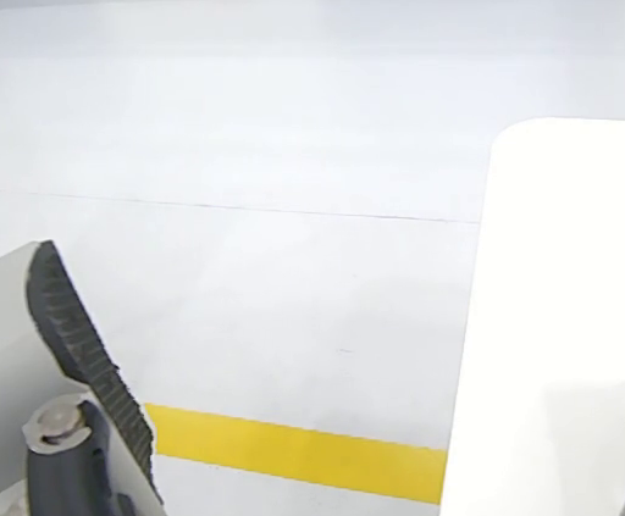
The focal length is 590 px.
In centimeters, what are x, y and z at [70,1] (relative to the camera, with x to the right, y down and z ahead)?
(-115.5, -122.4, 289.1)

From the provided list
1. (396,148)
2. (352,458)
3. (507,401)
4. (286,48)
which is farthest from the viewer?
(286,48)

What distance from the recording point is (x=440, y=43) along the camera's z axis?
200.5 cm

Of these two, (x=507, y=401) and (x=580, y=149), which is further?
(x=580, y=149)

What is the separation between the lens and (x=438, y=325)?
3.934 feet

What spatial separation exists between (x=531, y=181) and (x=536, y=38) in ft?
5.750

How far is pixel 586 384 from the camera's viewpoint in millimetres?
302

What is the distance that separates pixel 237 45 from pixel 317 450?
1673 millimetres

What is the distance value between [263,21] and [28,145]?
0.998 m

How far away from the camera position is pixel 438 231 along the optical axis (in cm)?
138.2

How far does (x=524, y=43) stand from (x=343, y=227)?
1016mm

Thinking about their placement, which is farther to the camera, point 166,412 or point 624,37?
point 624,37

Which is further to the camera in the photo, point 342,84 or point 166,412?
point 342,84

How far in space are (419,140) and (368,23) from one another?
2.596 feet

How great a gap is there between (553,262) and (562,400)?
0.334ft

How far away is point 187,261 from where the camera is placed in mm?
1473

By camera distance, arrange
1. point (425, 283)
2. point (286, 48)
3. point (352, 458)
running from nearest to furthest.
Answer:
point (352, 458)
point (425, 283)
point (286, 48)

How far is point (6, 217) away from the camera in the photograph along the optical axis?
174.2 centimetres

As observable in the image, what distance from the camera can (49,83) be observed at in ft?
7.541

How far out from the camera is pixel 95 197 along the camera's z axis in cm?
172.8

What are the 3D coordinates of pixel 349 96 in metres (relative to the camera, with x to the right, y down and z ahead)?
(0.119, -0.511, 1.860)

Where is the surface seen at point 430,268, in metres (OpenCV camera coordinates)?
(0.266, 0.025, 1.306)

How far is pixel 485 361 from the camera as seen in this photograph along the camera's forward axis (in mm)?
323
